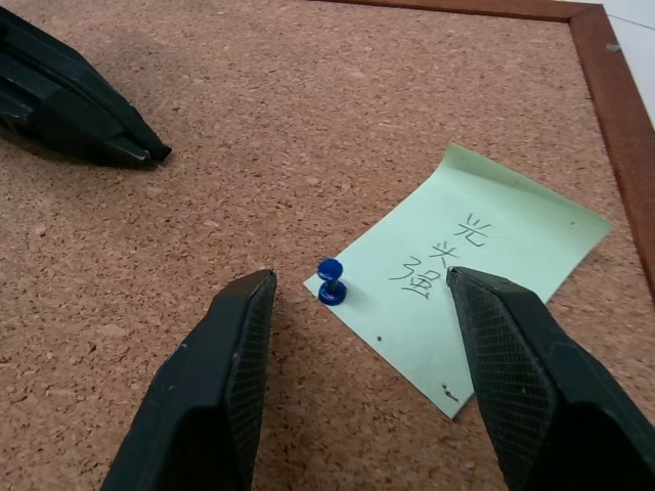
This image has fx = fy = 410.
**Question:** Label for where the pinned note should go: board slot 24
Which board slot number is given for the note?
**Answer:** The note should go in board slot 24.

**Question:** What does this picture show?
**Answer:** It shows a close-up of a gripper over a corkboard that has a green note and a blue push pin on it.

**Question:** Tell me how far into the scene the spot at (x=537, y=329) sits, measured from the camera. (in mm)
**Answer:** 72 mm.

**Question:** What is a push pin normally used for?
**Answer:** It is used to fasten paper or other light items to a board or wall.

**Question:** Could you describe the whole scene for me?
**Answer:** A pale green paper note with handwritten characters lies on a brown cork surface edged with a wooden frame, and a blue push pin sits at one corner of the note. Two dark gripper fingers reach in from the bottom of the view, and another black object pokes in at the upper left.

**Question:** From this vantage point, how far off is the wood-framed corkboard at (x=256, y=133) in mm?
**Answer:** 151 mm.

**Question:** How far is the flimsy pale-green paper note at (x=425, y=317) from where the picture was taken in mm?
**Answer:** 108 mm.

